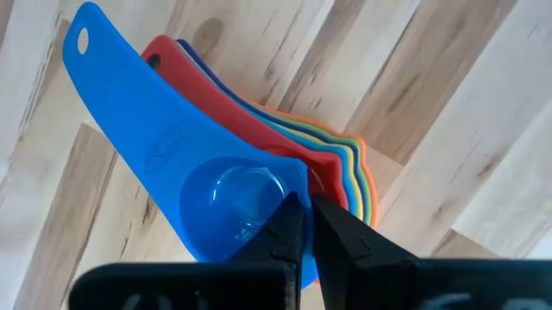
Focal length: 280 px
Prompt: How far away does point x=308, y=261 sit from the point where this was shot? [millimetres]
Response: Around 94 millimetres.

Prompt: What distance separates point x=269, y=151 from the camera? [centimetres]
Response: Around 11.7 centimetres.

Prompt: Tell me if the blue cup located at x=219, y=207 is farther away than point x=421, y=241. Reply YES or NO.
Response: NO.

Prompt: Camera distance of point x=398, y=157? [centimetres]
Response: Around 17.5 centimetres.

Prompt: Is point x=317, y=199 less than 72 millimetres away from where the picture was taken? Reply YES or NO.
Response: NO.

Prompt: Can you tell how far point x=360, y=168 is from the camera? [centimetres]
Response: Around 12.3 centimetres.

